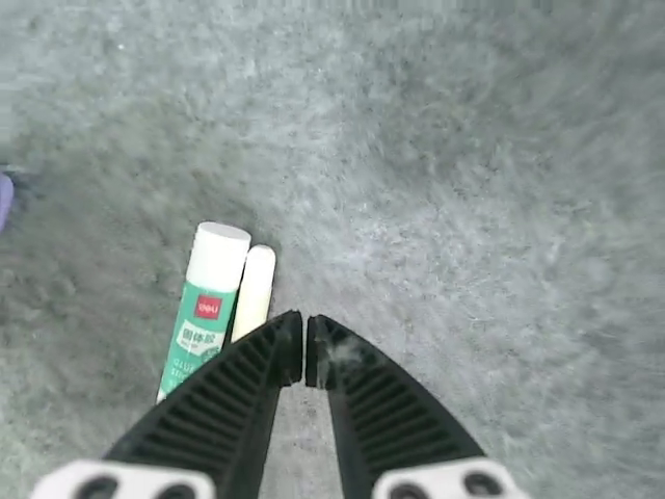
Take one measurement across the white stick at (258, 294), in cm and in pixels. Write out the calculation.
Real size ≈ 1.2 cm
Endpoints: (239, 291), (270, 297)
Size in pixels = √((270 − 239)² + (297 − 291)²) = 32 px
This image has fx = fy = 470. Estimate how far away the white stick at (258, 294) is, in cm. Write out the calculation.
Depth = focal length × real size / size in pixels = 470 × 1.2 / 32 = 17.6 cm
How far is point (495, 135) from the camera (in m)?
0.168
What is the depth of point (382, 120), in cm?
17.2
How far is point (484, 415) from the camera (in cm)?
18.7
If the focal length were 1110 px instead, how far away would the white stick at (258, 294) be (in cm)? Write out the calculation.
Depth = focal length × real size / size in pixels = 1110 × 1.2 / 32 = 41.6 cm
